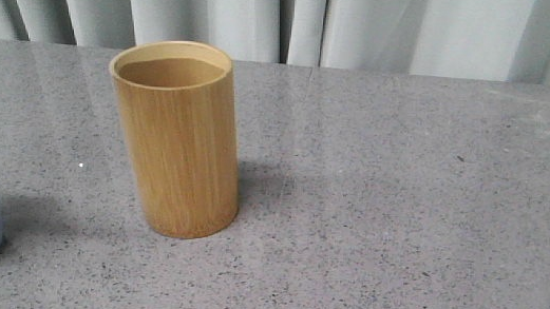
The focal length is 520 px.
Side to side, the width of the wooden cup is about 7.4 cm.
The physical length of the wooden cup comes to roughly 14.3 cm.
